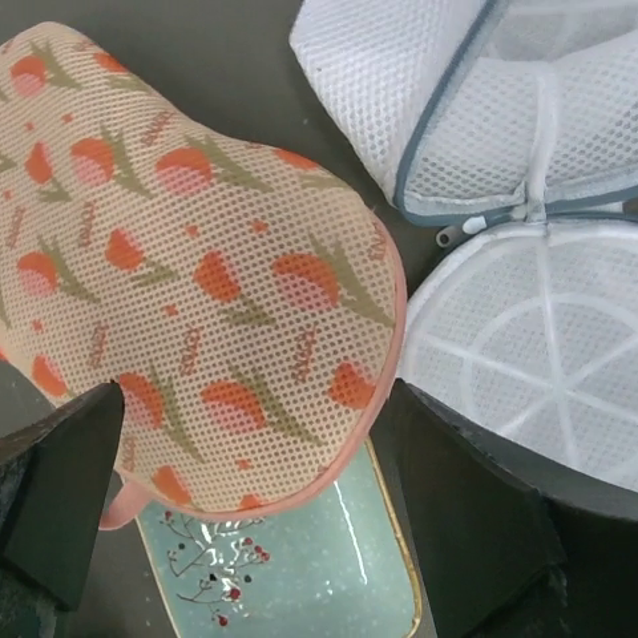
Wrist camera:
Question: To retreat from the laundry bag at 92,235, should a gripper at the image's centre head right or left in the picture?
Answer: right

Question: If the laundry bag at 92,235 gets towed away from the middle of the image, which side goes last, right or left?
Answer: right

